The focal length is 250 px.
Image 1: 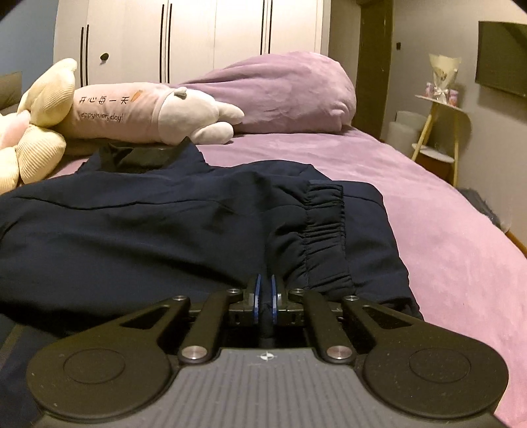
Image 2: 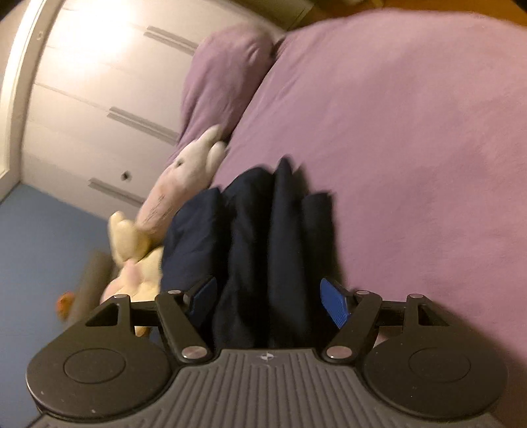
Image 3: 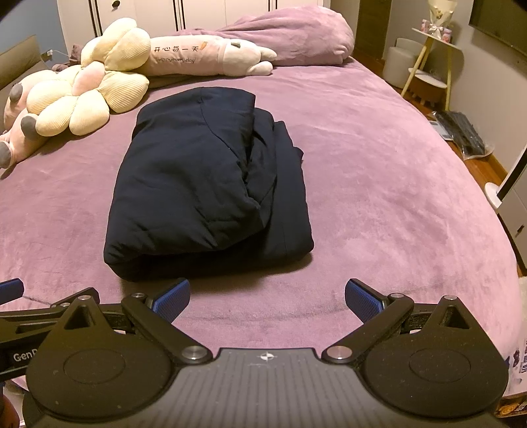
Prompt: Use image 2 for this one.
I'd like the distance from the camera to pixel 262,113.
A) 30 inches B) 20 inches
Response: B

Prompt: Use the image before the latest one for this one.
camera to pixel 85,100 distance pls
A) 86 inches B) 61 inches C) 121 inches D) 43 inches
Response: B

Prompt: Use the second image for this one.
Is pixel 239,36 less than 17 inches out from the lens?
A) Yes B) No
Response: B

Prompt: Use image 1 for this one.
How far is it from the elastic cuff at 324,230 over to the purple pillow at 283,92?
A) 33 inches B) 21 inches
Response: B

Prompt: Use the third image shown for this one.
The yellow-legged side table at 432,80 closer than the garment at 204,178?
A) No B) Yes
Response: A

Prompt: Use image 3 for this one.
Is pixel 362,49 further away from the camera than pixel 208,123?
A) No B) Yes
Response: B

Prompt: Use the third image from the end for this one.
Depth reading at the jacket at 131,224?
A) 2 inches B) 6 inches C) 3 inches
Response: B

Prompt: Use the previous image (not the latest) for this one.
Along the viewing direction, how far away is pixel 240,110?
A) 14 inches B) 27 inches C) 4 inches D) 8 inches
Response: B

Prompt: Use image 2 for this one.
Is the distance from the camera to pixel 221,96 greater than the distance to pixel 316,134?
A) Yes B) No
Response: A

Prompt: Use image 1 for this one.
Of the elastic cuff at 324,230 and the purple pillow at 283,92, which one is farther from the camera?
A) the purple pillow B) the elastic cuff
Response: A

